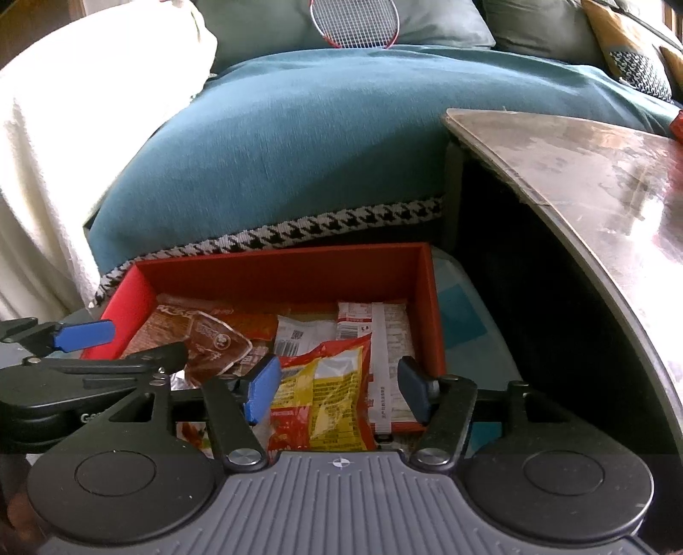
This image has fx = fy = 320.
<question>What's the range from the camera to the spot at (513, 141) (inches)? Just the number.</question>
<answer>7.1</answer>
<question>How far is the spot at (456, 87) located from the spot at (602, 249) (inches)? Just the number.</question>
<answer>8.9</answer>
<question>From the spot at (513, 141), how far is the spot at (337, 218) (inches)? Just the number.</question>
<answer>6.2</answer>
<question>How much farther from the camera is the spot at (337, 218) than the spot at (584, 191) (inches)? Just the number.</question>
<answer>5.2</answer>
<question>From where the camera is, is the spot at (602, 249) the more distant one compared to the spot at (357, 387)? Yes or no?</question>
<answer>no</answer>
